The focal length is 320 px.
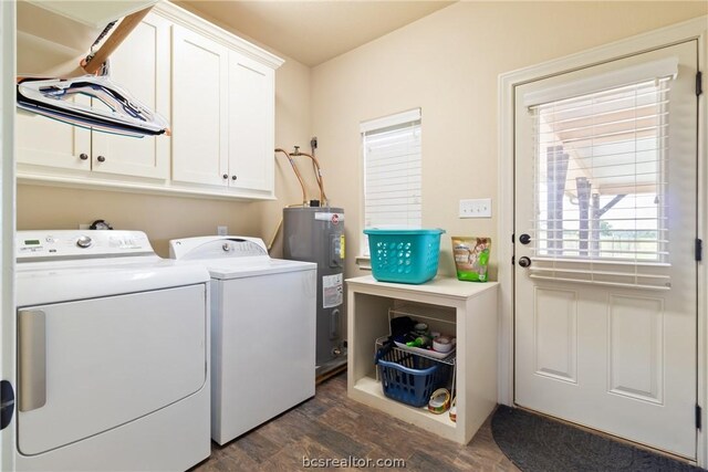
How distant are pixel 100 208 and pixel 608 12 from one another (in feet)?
9.63

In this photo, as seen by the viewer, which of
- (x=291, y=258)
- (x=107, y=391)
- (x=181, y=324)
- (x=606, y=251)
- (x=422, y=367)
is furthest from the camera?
(x=291, y=258)

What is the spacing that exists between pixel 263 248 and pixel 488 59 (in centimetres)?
196

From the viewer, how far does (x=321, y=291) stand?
8.16ft

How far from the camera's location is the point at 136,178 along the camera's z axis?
173 centimetres

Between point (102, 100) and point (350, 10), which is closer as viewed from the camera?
point (102, 100)

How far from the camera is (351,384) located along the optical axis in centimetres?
210

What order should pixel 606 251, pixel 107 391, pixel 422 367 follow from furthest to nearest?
pixel 422 367 → pixel 606 251 → pixel 107 391

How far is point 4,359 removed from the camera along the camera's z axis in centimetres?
41

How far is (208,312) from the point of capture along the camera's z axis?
1.52 m

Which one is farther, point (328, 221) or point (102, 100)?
point (328, 221)

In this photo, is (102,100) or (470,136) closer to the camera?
(102,100)

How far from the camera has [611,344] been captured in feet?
5.56

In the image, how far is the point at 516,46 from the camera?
1968 mm

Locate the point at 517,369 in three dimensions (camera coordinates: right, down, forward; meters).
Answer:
(0.99, 0.81, 1.98)

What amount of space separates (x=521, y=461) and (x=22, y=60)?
294 centimetres

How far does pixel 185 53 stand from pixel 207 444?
2.10 metres

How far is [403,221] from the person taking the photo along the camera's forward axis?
8.39 ft

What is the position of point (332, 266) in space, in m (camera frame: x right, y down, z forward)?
(-0.17, 0.24, 2.53)

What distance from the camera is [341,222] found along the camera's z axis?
8.48ft

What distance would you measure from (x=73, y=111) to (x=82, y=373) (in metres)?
0.91

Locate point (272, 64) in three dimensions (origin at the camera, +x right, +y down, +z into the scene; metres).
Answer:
(-0.60, -1.27, 2.41)

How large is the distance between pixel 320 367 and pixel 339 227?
1064 mm
